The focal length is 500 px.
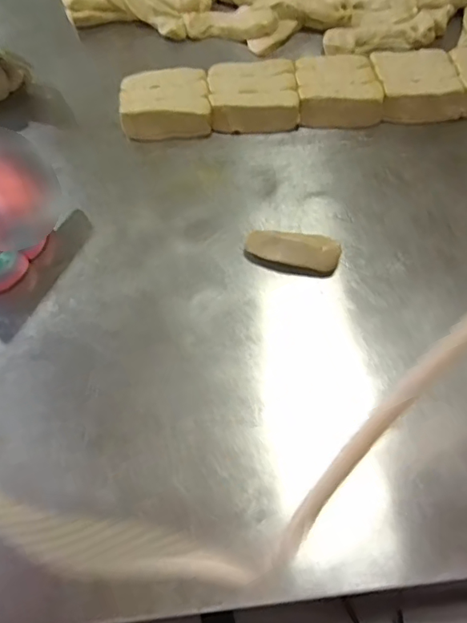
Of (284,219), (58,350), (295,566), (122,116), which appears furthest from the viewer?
(122,116)

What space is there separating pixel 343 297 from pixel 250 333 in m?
0.113

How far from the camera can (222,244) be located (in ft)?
1.966

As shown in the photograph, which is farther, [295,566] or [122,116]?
[122,116]

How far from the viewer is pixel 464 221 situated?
56.9 cm

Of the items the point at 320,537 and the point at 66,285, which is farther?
the point at 66,285

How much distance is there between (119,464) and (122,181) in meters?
0.355

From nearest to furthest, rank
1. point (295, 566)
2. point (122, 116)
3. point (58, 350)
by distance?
point (295, 566)
point (58, 350)
point (122, 116)

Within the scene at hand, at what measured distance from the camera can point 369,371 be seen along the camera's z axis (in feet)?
1.645

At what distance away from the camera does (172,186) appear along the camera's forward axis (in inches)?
25.31

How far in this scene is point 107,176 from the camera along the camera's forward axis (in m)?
0.653

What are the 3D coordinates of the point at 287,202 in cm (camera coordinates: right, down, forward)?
(6.7, -13.5, 61.6)

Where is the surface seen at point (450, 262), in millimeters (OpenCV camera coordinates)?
(246, -55, 550)

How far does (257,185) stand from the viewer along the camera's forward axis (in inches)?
24.80

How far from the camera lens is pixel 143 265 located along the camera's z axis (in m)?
0.590

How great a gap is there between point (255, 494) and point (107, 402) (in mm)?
173

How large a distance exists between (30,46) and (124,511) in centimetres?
69.3

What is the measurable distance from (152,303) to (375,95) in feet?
1.283

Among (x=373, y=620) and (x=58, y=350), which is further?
(x=58, y=350)

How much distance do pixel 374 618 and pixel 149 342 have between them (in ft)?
1.139

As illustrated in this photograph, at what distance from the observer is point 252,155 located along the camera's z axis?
0.656 meters

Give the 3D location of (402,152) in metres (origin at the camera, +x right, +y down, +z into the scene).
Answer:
(0.222, -0.208, 0.641)

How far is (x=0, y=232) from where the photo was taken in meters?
0.594
